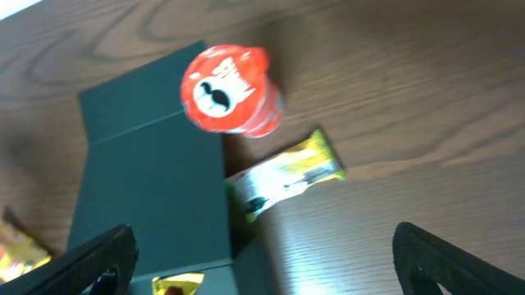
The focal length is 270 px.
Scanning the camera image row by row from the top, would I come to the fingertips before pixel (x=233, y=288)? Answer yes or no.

yes

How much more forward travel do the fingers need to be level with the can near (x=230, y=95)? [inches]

5.5

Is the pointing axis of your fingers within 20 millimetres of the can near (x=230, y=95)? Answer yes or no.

no

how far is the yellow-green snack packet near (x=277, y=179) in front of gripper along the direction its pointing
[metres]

0.165

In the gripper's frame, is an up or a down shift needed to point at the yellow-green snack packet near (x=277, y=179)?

down

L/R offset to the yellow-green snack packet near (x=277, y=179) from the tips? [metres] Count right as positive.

+0.017

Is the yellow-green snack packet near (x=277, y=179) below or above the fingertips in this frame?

above

